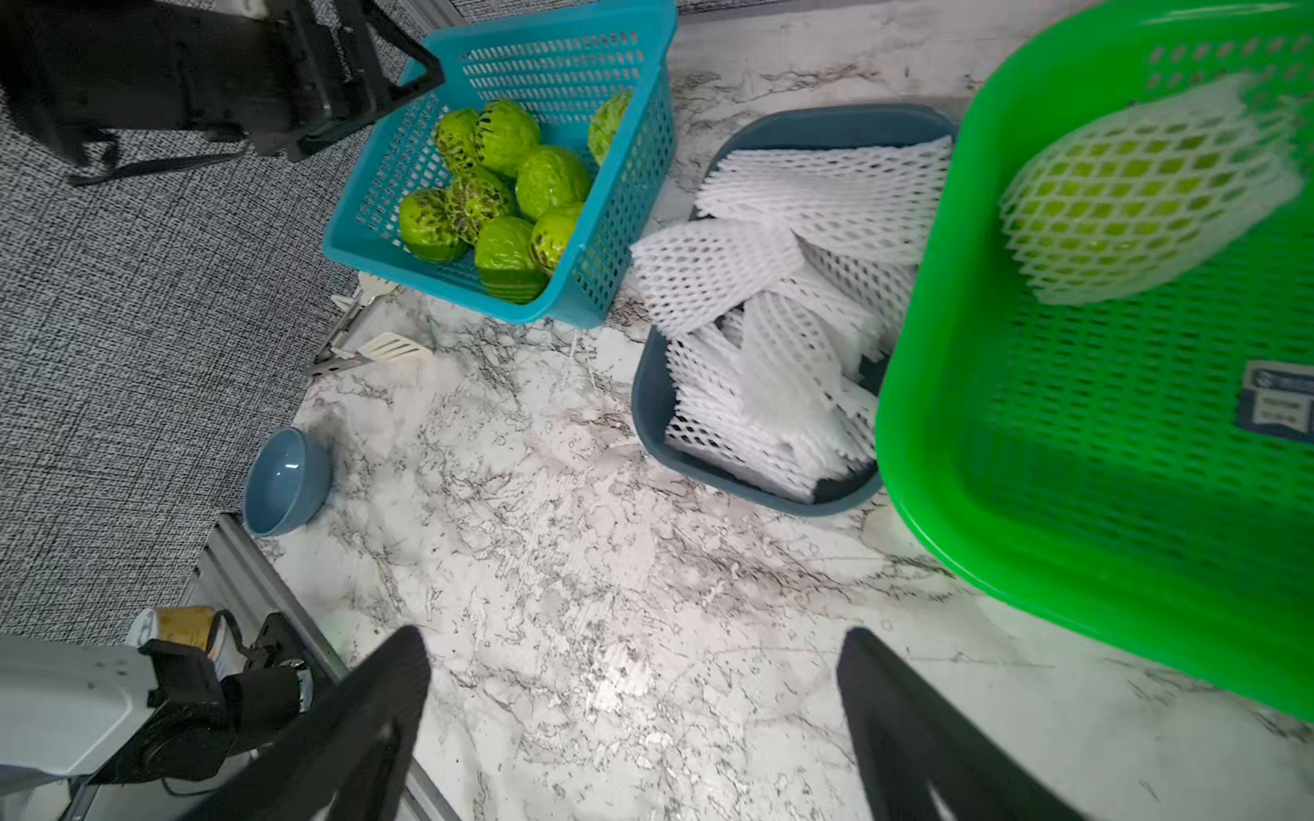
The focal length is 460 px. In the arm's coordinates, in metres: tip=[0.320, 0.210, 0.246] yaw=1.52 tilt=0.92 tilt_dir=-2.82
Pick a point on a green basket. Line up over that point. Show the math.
Green basket: pixel (918, 341)
Where the gripper would land: (801, 613)
Error right in the picture ≈ 0.080 m
Error up in the picture ≈ 0.116 m
Picture right, in the arm's axes = (cos(yaw), sin(yaw)) = (cos(1.52), sin(1.52)) = (0.051, 0.999)
Picture up, in the arm's axes = (-sin(yaw), cos(yaw)) = (-0.999, 0.051)
Move = error right · picture right + error up · picture up = 0.080 · (0.051, 0.999) + 0.116 · (-0.999, 0.051) = (-0.112, 0.086) m
Goal = tip + move = (0.320, 0.210) + (-0.112, 0.086) = (0.208, 0.296) m
Distance to move = √((-0.112)² + 0.086²) = 0.141 m
Lined up before the move (within 0.02 m)? 0.141 ≥ 0.02, so no
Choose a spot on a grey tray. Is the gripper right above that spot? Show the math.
Grey tray: pixel (818, 120)
Where the gripper would land: (801, 613)
Error right in the picture ≈ 0.055 m
Error up in the picture ≈ 0.291 m
Picture right, in the arm's axes = (cos(yaw), sin(yaw)) = (cos(1.52), sin(1.52)) = (0.051, 0.999)
Picture up, in the arm's axes = (-sin(yaw), cos(yaw)) = (-0.999, 0.051)
Move = error right · picture right + error up · picture up = 0.055 · (0.051, 0.999) + 0.291 · (-0.999, 0.051) = (-0.288, 0.070) m
Goal = tip + move = (0.320, 0.210) + (-0.288, 0.070) = (0.032, 0.280) m
Distance to move = √((-0.288)² + 0.070²) = 0.296 m
Lined up (within 0.02 m)? 0.296 ≥ 0.02, so no
